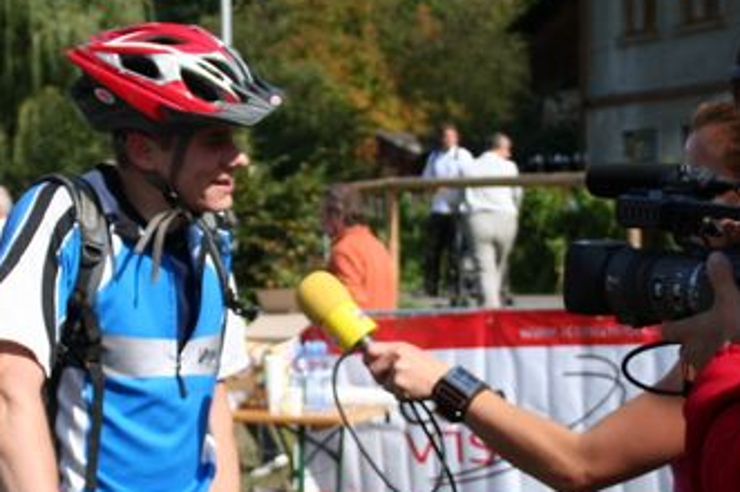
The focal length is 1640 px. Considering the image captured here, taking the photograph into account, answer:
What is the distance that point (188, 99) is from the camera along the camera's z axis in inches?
125

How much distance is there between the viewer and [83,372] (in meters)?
3.18

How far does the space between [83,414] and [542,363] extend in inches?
228

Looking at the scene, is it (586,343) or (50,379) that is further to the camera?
(586,343)

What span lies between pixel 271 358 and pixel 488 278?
899 cm

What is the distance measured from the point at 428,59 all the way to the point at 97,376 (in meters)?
44.9

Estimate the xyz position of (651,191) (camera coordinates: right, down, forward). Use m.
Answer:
(0.40, -0.08, 2.39)

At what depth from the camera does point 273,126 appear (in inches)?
1668

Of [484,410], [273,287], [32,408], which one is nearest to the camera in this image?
[484,410]

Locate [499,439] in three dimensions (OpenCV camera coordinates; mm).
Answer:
(197, 295, 2517)

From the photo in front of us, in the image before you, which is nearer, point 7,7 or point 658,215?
point 658,215

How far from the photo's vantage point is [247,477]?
37.4ft

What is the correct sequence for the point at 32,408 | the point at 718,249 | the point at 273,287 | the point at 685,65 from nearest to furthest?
the point at 718,249 < the point at 32,408 < the point at 273,287 < the point at 685,65

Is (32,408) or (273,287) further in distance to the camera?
(273,287)

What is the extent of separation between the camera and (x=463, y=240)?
18.0 meters

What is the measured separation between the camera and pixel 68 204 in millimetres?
3144

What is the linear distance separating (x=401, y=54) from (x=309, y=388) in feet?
132

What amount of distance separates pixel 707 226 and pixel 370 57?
46678mm

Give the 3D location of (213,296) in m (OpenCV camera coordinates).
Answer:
(-0.32, 0.10, 3.38)

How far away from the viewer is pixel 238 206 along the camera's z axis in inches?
894

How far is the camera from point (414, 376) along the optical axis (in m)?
2.56

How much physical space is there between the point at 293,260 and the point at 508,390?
47.6 ft

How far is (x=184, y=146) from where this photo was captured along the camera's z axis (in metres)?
3.25
